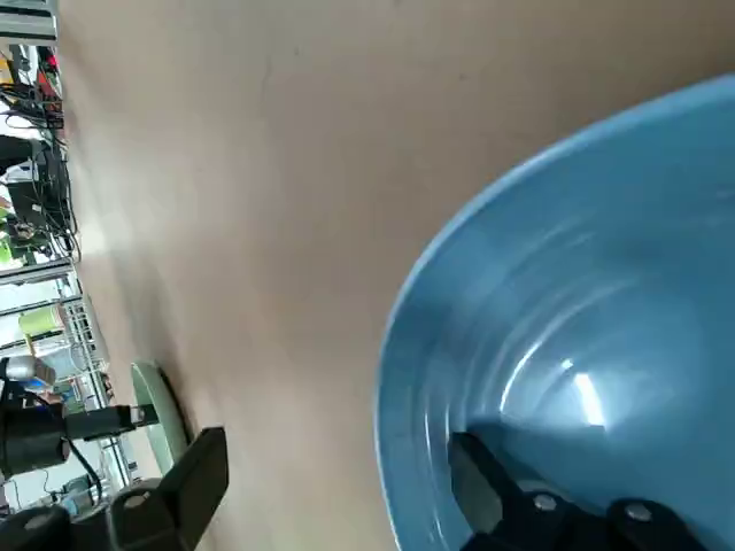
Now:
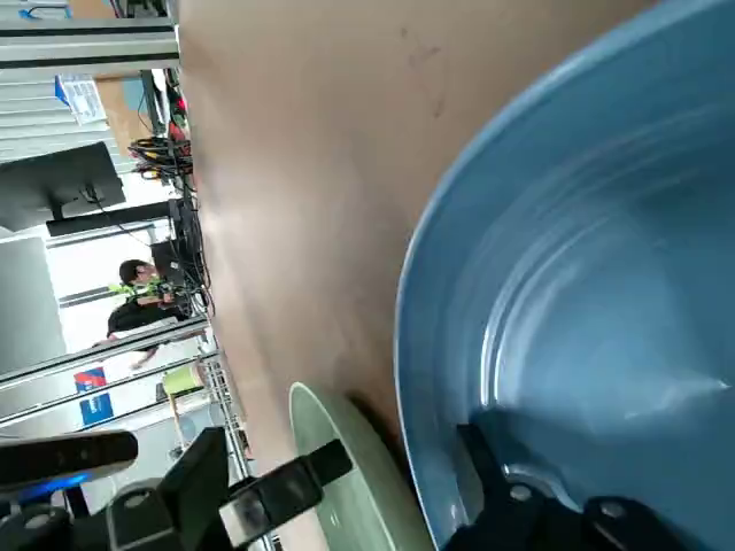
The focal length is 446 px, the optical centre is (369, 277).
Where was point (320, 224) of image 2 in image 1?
[161, 220]
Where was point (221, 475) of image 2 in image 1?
on the gripper
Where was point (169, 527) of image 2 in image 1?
on the gripper
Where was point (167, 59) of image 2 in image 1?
[42, 39]
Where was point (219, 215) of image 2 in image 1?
[90, 179]
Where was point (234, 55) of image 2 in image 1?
[108, 85]
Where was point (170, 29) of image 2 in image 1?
[48, 14]
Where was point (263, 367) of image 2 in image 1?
[125, 310]
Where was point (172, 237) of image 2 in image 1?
[35, 178]
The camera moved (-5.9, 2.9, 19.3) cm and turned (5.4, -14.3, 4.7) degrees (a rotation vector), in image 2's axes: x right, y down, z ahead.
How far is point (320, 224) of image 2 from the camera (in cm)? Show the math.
In image 1: (161, 220)
Lens distortion: small
With the camera's turn undone = (161, 220) rotated by (-5.4, 14.3, -4.7) degrees = (284, 277)
Parallax in y = 277 − 224 = 53 px
Pixels from centre = 277 − 277 = 0 px
Depth = (focal length × move down − pixels from centre × move ahead) ÷ parallax = (446 × 2.9 − 0 × 19.3) ÷ 53 = (1293.4 − 0) ÷ 53 = 1293.4 ÷ 53 = 24.4 cm
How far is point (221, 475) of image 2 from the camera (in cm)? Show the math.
In image 1: it moves with the camera, so can't triangulate
Depth by eye ≈ 13.9 cm
